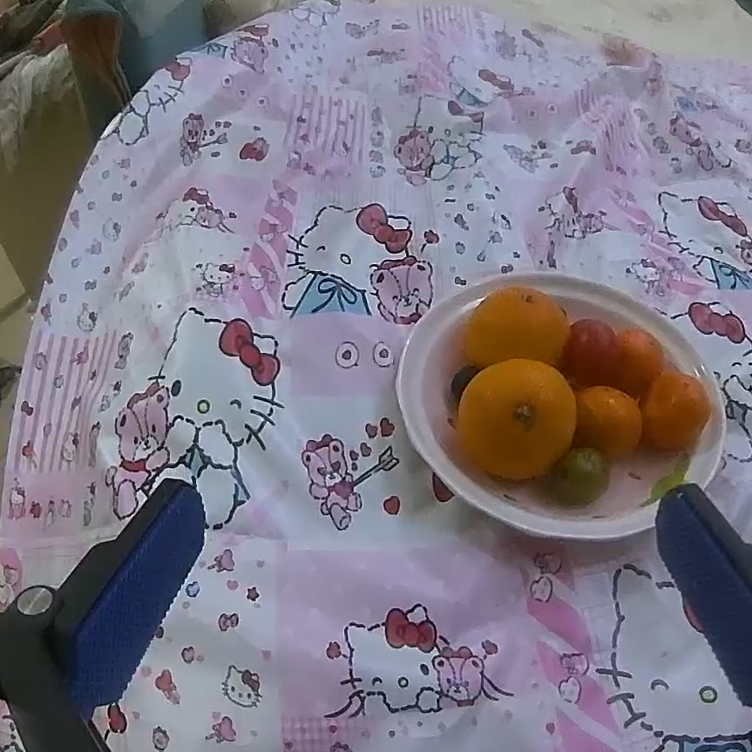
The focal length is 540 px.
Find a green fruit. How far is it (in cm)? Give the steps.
Position in the image: (578, 478)
Endpoints: (561, 503), (599, 453)
Apparent span = √((599 − 561)² + (503 − 453)²) = 63 px
Real span ≈ 3.3 cm
Distance = focal length × real span / apparent span = 540 × 3.3 / 63 = 28.3 cm
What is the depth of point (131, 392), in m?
0.28
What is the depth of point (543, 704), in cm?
19.3
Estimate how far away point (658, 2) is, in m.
1.02
